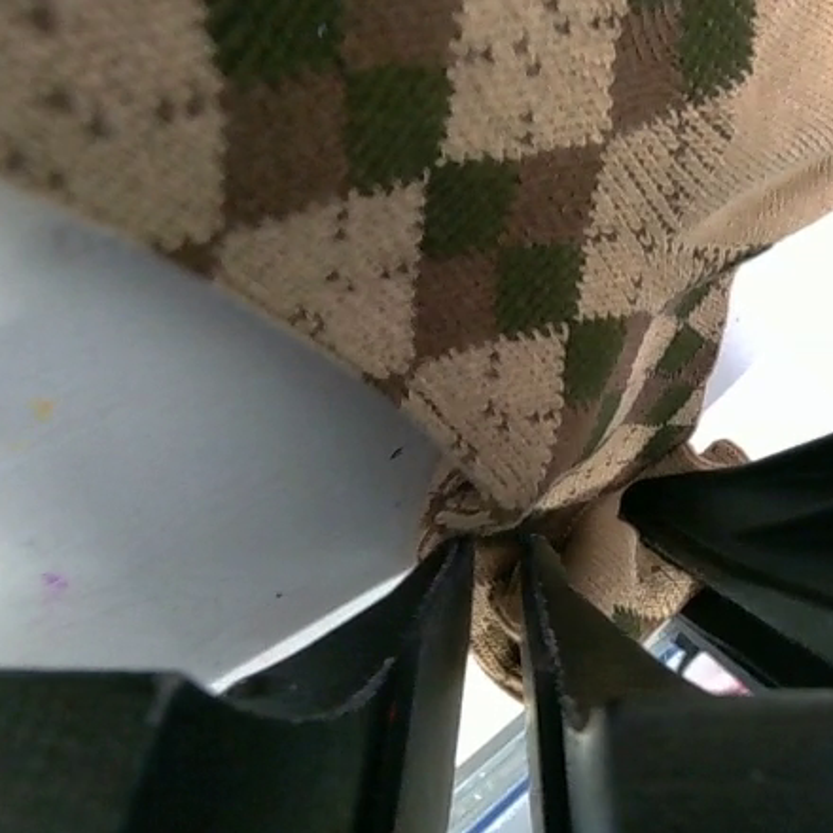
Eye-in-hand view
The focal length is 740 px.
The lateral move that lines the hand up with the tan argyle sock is 4 millimeters to the right.
